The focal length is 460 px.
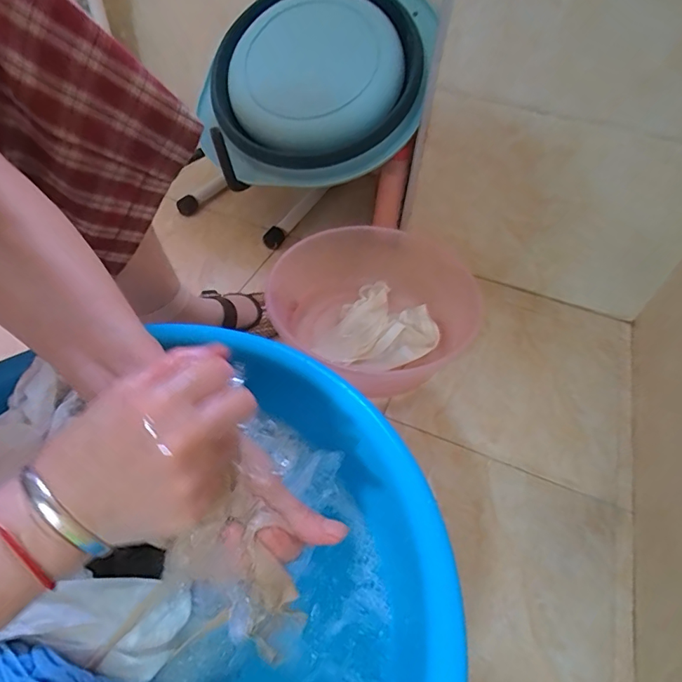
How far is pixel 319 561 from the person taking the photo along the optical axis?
42.3 centimetres

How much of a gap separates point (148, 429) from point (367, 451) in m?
0.231

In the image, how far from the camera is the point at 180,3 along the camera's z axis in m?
0.926

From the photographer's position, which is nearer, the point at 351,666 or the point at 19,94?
the point at 19,94

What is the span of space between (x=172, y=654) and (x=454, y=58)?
28.55 inches

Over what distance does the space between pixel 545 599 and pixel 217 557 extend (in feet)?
1.258

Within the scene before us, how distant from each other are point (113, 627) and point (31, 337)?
8.45 inches

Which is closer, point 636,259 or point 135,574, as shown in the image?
point 135,574

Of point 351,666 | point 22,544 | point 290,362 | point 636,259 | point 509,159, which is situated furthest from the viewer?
point 636,259

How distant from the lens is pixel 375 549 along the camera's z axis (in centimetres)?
42.3

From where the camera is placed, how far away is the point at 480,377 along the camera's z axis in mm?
687

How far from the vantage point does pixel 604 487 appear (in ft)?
1.881

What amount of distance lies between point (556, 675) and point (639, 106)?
2.052 feet

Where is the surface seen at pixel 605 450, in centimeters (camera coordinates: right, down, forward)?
(35.0, 14.5, 61.2)

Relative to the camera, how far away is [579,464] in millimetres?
591

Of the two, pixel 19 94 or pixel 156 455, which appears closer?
pixel 156 455

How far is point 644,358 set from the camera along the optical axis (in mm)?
706

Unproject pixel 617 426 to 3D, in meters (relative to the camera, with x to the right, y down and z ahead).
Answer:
(0.382, 0.118, 0.638)

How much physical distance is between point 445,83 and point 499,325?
1.223 ft

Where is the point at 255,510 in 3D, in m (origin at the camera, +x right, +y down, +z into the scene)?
(-0.053, 0.104, 0.282)

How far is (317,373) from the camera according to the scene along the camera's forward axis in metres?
0.451

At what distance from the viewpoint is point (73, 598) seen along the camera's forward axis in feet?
1.060

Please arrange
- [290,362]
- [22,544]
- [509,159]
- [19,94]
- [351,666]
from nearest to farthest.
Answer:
[22,544]
[19,94]
[351,666]
[290,362]
[509,159]
